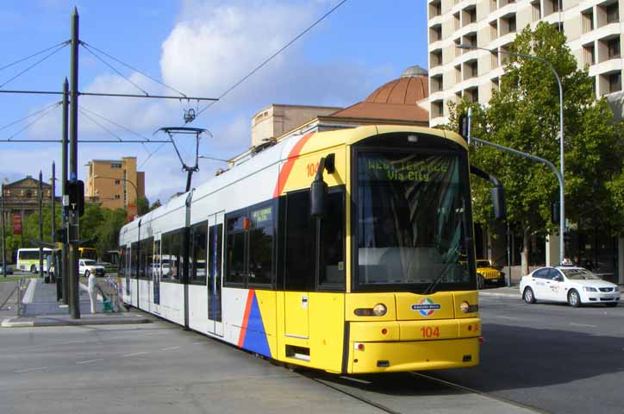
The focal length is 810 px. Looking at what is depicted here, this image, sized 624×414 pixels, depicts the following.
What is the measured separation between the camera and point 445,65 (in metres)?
70.0

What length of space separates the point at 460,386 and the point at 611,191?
33.6 meters

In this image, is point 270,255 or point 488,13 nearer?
point 270,255

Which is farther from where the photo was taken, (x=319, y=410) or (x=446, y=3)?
(x=446, y=3)

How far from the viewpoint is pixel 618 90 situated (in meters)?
50.8

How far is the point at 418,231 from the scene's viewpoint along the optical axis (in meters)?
9.59

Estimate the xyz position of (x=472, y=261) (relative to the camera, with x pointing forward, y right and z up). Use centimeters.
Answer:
(986, 196, -67)

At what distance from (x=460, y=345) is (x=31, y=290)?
134 feet

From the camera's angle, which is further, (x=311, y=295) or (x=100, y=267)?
(x=100, y=267)

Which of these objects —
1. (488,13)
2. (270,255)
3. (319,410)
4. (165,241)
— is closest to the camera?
(319,410)

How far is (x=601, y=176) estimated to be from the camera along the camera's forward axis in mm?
44312

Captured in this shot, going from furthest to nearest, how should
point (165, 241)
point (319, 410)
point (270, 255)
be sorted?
point (165, 241), point (270, 255), point (319, 410)

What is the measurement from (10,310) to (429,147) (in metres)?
22.5

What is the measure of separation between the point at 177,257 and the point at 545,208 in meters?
27.6

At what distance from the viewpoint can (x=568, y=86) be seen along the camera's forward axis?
141 feet

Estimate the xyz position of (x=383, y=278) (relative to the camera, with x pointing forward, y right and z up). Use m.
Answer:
(9.37, 0.84, -0.83)

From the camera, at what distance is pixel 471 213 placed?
9.95m

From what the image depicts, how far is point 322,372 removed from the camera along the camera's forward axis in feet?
37.6

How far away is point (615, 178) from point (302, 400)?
35.7 metres

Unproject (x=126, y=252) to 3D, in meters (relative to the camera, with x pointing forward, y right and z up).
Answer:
(28.38, -6.53, -1.59)

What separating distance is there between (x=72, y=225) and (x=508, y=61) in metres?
35.0

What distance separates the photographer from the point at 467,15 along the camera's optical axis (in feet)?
220

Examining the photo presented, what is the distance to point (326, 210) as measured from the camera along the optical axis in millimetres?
9195
